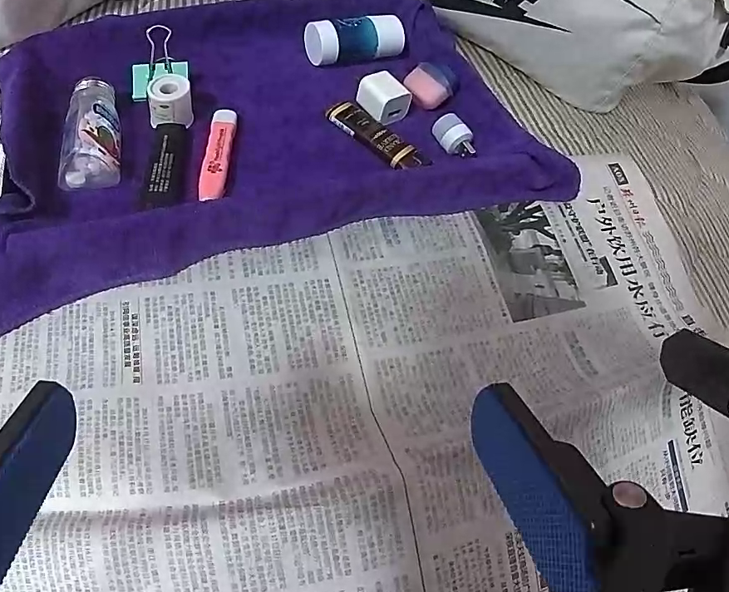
Q: From where the camera sits, does the surface at (x=512, y=569) lie nearer than the surface at (x=545, y=372)? Yes or no?
A: Yes
Q: What's the spatial distance between the surface at (x=512, y=569) and the surface at (x=313, y=116)? Spell it out.
A: Thirty centimetres
Q: Find the depth of the surface at (x=260, y=30). Spell it out.
A: Thirty-six centimetres
Q: is the surface at (x=125, y=87) closer than 20 centimetres to the camera
Yes or no?
A: No
Q: Estimate the distance that separates the surface at (x=276, y=150) and the surface at (x=260, y=30). Spell it out.
A: Thirteen centimetres
